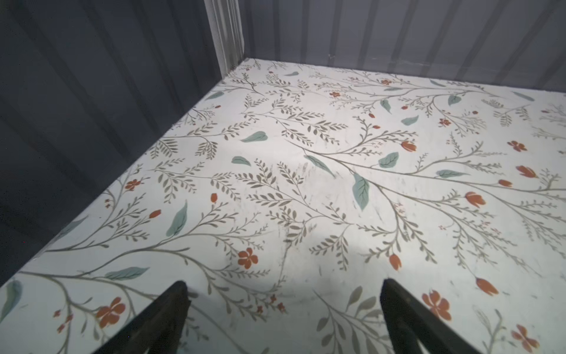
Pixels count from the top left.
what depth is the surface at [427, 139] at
about 22.6 cm

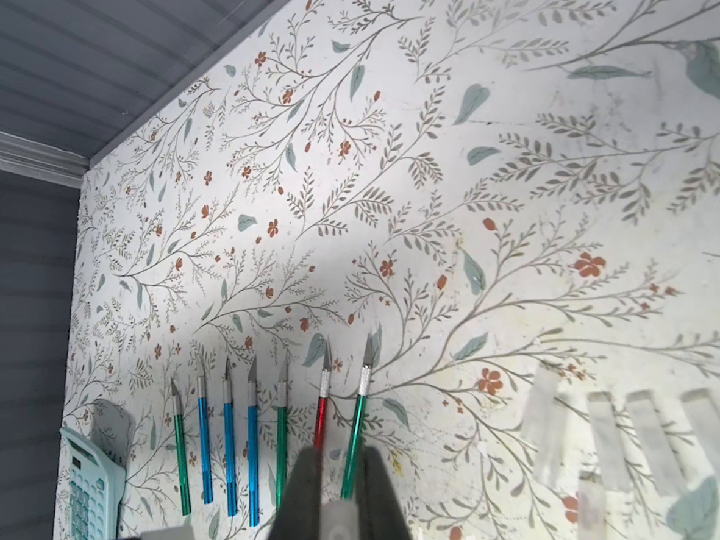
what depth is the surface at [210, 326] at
about 45.4 cm

